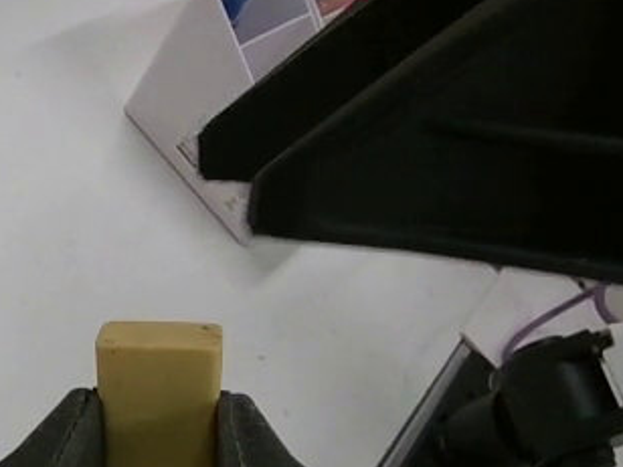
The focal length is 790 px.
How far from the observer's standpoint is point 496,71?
5.79 inches

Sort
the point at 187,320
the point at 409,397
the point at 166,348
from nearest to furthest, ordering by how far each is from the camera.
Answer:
the point at 166,348, the point at 187,320, the point at 409,397

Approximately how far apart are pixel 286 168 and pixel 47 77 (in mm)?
466

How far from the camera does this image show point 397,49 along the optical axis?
19.3 centimetres

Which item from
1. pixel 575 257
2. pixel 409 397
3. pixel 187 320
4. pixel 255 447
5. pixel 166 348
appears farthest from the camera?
pixel 409 397

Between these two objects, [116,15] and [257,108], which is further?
[116,15]

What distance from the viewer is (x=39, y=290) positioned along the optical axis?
463mm

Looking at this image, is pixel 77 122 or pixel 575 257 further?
pixel 77 122

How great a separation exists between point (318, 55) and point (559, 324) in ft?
2.109

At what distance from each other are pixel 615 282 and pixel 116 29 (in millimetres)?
548

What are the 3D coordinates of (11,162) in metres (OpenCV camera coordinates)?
(-0.195, -0.047, 0.500)

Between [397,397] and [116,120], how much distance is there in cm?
29.3

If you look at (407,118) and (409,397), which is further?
(409,397)

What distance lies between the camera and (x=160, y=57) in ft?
1.795

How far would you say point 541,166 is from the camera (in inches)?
6.06

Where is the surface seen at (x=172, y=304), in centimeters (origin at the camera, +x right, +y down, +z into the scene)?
(-9.2, 4.7, 51.9)

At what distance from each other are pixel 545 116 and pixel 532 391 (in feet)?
1.292

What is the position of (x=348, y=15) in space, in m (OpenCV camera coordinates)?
(0.008, -0.049, 0.188)

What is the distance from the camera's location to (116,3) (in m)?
0.646

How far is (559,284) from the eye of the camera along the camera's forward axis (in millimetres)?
810

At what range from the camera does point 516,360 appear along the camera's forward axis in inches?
20.84

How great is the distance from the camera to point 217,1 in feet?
1.642

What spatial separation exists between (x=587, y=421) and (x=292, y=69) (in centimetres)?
37.8
